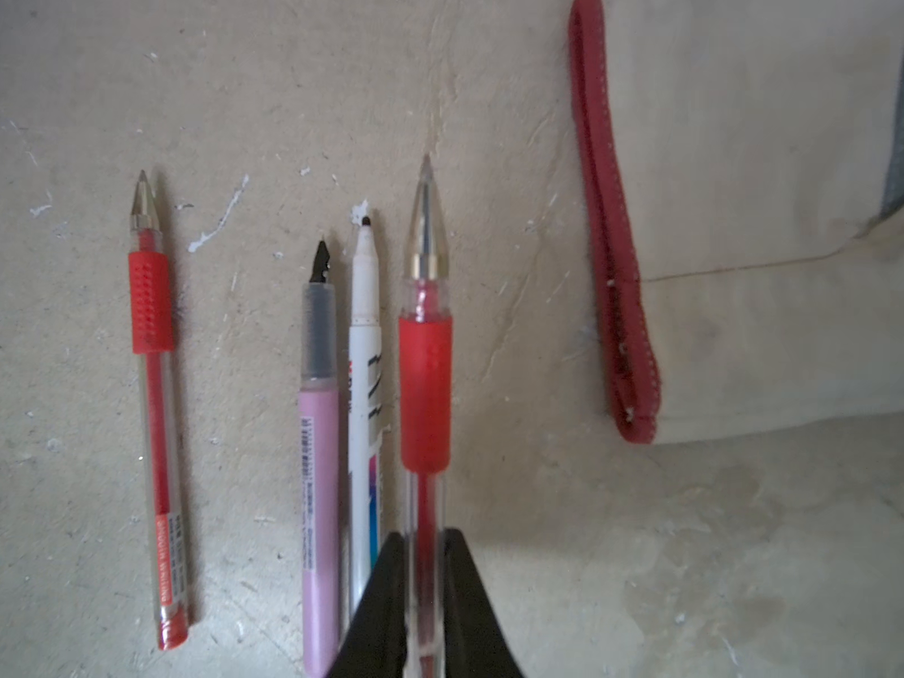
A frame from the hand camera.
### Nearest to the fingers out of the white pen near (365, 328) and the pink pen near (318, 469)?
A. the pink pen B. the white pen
A.

